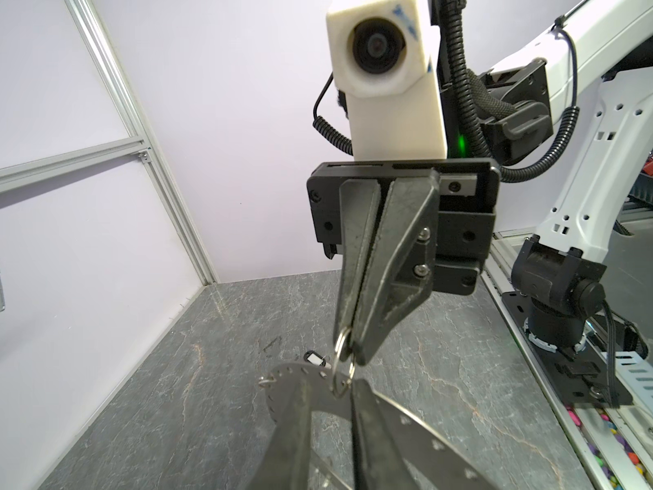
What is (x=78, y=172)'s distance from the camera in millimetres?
549

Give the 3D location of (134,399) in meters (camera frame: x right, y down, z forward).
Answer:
(-0.354, 0.268, 0.506)

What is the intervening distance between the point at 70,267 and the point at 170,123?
0.370 meters

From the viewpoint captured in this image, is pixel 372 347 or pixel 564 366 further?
pixel 564 366

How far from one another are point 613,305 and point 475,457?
34.2 centimetres

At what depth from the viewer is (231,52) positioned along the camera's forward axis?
1.912 feet

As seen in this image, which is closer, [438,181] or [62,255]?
[438,181]

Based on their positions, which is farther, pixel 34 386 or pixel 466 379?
pixel 34 386

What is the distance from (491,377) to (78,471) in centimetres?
62.4

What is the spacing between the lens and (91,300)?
1.793ft

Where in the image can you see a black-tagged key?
(316, 359)

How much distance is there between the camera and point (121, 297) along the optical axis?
0.606 meters

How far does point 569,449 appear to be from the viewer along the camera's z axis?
0.305 meters

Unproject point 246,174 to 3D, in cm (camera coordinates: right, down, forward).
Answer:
(-20.5, -16.9, 70.1)

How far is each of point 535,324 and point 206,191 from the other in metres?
0.753

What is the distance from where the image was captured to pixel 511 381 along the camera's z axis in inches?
14.97

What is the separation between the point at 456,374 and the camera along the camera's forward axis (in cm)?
40.5

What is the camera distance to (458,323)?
0.484 metres
